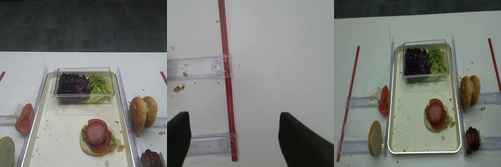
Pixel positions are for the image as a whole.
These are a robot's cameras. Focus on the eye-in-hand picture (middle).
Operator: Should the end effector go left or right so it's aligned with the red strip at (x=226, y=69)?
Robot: Left
